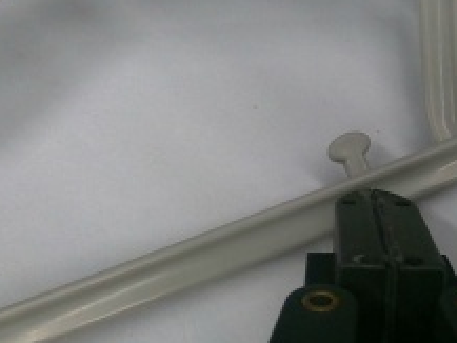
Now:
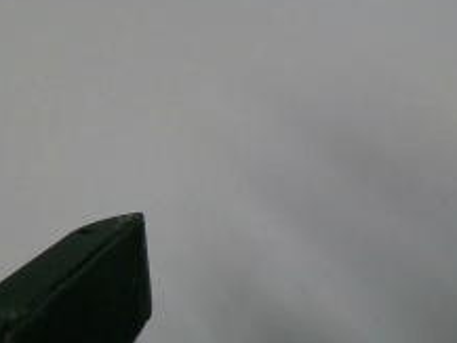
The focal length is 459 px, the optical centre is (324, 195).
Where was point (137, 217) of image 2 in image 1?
on the gripper
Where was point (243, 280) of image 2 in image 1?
out of view
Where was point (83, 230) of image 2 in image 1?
on the gripper
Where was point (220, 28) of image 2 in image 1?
out of view
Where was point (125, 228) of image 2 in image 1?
on the gripper
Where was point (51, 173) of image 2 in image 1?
out of view
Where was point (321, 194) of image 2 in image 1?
out of view
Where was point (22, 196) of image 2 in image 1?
out of view
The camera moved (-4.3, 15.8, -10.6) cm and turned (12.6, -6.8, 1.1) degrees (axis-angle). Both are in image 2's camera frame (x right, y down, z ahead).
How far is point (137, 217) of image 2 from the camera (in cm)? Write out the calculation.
In image 1: it moves with the camera, so can't triangulate
Estimated depth ≈ 8.6 cm
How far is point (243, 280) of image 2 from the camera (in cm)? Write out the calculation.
In image 1: out of view, so can't triangulate
Estimated depth ≈ 13.5 cm
